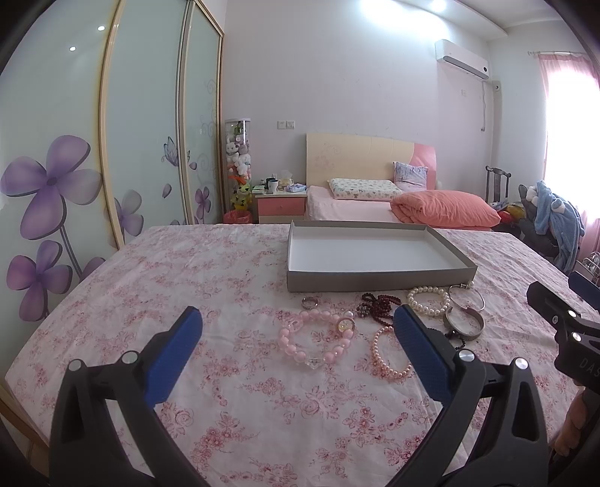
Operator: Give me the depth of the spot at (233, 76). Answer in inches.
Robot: Roughly 71.9 in.
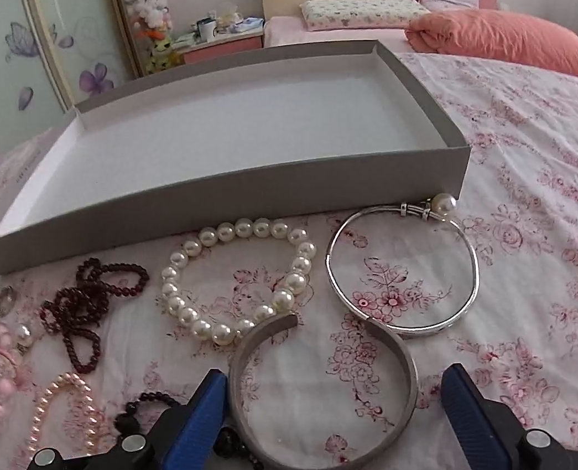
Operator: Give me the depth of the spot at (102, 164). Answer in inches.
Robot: Roughly 10.0 in.
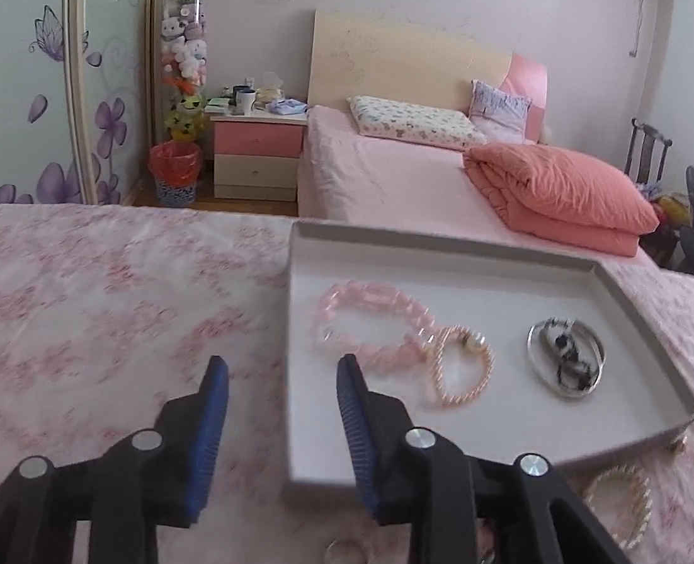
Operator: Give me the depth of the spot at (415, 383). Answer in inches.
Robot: Roughly 9.1 in.
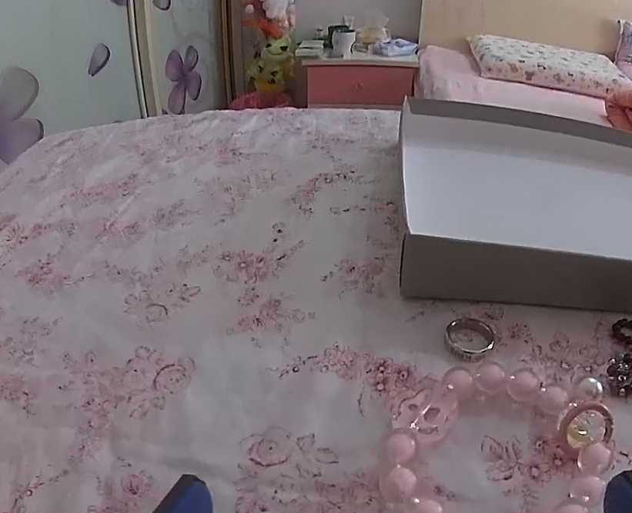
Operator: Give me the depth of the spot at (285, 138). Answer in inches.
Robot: Roughly 15.0 in.
